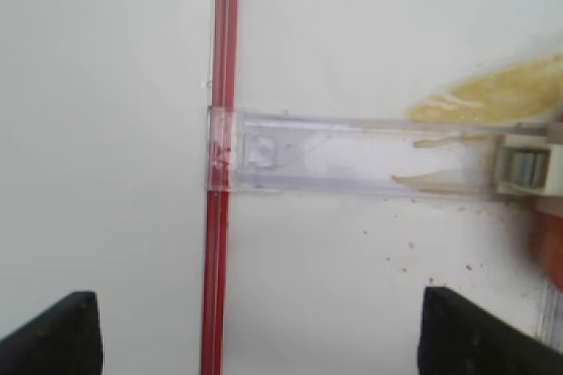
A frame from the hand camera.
How far is it, along the gripper's heading, from the fingertips to the red strip @ (226, 26)?
A. 29.9 cm B. 6.3 cm C. 2.9 cm D. 13.8 cm
Answer: D
Up or down, and how much, to bring the fingers in line with the red strip @ (226, 26) in the wrist camera picture?
A. up: 6.6 cm B. down: 6.6 cm
Answer: A
Relative to the gripper, how far over to the left or right is the red strip @ (226, 26)?
Answer: left: 1.4 cm
